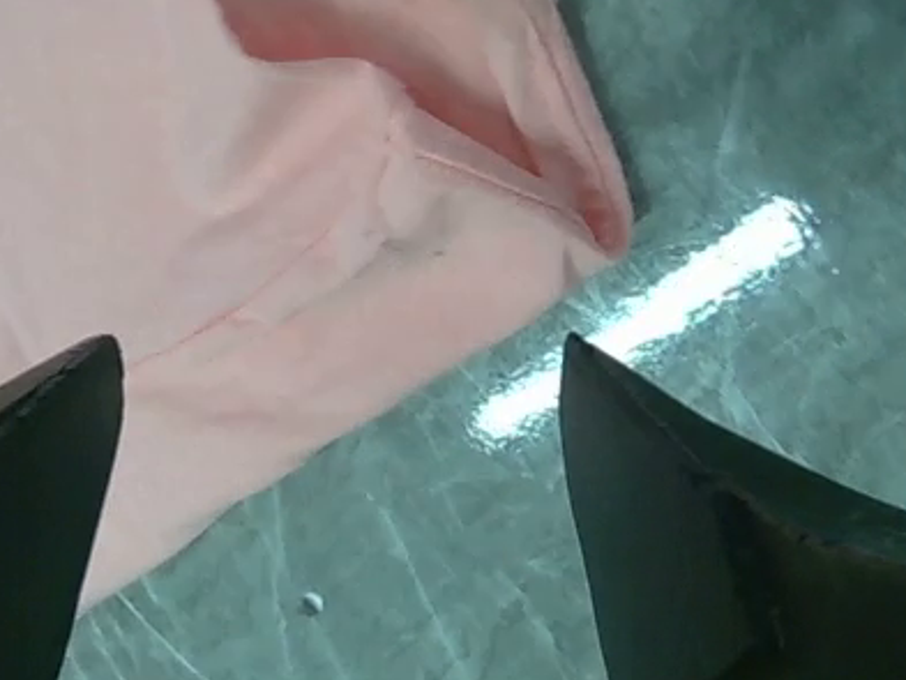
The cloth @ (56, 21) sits 15.9 cm from the gripper's fingertips.
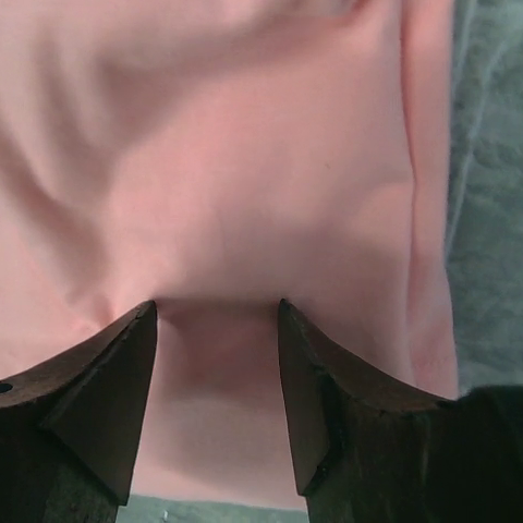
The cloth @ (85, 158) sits 6.7 cm from the gripper's fingertips.
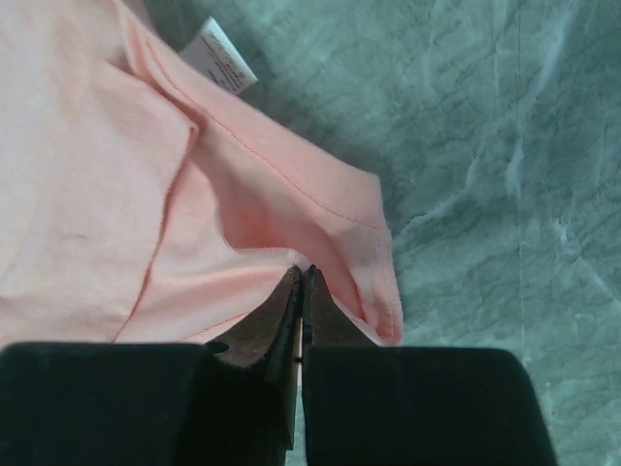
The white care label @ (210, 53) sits 9.2 cm from the gripper's fingertips.
